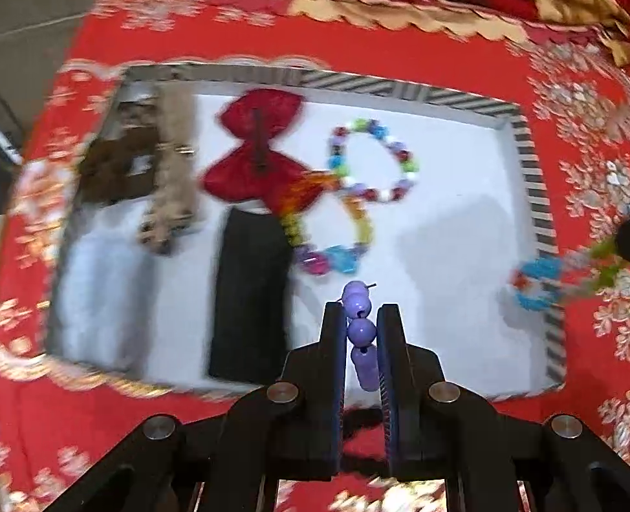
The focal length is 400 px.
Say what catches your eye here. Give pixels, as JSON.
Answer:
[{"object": "multicoloured bracelet", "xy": [542, 282]}, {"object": "purple bead bracelet", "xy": [362, 333]}]

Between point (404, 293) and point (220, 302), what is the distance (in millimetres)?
120

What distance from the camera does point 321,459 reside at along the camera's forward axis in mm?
68

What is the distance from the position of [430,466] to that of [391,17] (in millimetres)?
409

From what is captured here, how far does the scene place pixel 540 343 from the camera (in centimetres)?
23.9

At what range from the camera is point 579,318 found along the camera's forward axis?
266mm

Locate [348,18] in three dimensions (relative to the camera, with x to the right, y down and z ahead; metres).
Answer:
(0.029, -0.237, 0.348)

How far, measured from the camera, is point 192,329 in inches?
9.67

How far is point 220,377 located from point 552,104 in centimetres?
39.4

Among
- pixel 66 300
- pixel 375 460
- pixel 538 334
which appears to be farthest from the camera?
pixel 538 334

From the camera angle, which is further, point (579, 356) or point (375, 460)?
point (579, 356)

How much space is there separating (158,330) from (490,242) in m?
0.242

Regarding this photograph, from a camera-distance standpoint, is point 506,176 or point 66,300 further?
point 506,176

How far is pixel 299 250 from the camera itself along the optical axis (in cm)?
26.2

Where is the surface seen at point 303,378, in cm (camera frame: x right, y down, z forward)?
(-0.3, 2.9, 9.0)

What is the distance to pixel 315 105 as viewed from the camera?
0.306 meters

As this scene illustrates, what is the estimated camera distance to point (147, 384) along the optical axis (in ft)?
0.765

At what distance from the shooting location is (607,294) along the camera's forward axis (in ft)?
0.898
